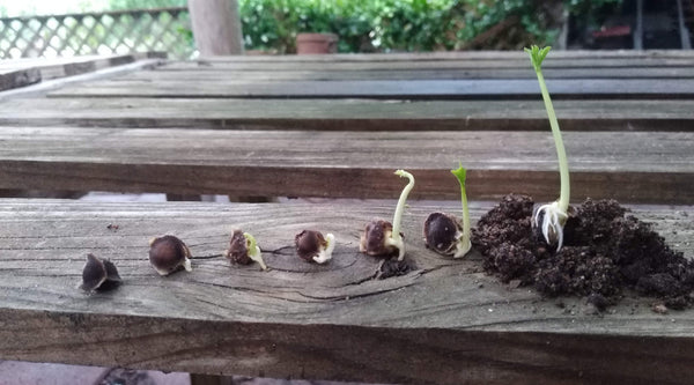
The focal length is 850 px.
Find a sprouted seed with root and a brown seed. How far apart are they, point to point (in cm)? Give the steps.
Sprouted seed with root: pixel (560, 207), depth ~ 22.7 cm
Brown seed: pixel (442, 232), depth ~ 23.4 cm
Offset in the image plane ~ 3.1 cm
Depth offset = 23.4 - 22.7 = 0.7 cm
Total distance = sqrt(offset in the image plane**2 + depth offset**2) = sqrt(3.1**2 + 0.7**2) = 3.2 cm
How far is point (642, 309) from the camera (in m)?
0.211
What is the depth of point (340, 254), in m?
0.240
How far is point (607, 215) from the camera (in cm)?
23.1
